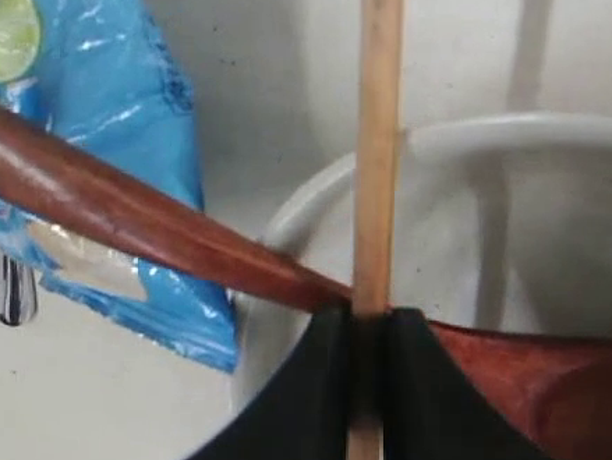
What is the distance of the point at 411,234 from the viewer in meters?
0.164

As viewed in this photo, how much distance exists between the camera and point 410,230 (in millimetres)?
163

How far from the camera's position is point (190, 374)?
23.1cm

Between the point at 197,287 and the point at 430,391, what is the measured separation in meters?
0.060

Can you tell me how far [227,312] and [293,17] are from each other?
0.262 feet

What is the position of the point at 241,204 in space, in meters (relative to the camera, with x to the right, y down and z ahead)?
(-0.018, -0.008, 0.200)

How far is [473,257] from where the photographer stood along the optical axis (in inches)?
6.45

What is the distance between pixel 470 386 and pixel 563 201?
0.075 m

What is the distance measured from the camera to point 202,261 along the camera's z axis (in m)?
0.118

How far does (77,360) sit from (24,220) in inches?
4.69

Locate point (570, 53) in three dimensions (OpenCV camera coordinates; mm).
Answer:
(57, -38, 144)

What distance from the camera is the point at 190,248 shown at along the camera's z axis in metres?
0.117

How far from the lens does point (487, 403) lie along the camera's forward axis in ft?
0.284

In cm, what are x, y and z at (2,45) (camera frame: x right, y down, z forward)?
(-5.9, -3.6, 13.6)

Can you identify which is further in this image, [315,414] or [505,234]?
[505,234]

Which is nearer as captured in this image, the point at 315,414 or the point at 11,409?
the point at 315,414

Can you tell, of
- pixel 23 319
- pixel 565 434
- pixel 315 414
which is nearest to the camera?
pixel 315 414

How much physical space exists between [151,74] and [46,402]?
178 millimetres

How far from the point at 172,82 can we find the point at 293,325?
0.056m

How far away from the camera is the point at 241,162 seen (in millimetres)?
195

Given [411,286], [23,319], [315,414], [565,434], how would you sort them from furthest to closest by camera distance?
[23,319]
[411,286]
[565,434]
[315,414]

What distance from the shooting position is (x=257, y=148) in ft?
0.627
